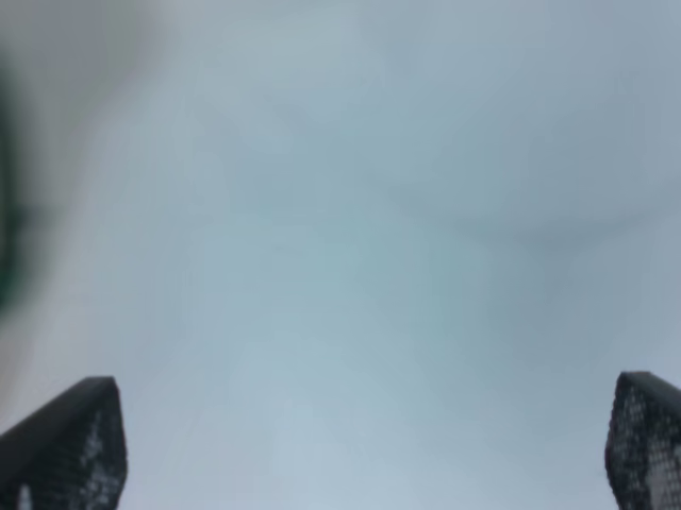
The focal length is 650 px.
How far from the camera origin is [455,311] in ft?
0.748

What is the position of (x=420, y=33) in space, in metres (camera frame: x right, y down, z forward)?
(0.026, -0.076, 0.221)

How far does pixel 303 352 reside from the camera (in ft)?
0.751

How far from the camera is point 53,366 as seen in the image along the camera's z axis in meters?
0.229

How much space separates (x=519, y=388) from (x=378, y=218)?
3.08 inches

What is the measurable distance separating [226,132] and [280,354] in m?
0.080

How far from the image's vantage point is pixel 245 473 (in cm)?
23.2

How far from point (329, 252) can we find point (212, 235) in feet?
0.135

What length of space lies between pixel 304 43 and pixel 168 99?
0.050m

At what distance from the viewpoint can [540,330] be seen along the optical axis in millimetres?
228

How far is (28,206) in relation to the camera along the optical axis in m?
0.225

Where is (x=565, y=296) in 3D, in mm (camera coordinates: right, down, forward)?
(78, 14, 227)

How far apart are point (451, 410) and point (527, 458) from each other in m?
0.032

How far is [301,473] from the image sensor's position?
232mm

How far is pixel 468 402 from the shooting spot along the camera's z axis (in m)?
0.230

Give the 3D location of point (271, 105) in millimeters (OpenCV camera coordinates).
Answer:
(-24, -52, 223)

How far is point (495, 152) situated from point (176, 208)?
0.112 meters

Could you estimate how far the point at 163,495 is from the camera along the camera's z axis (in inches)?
9.17
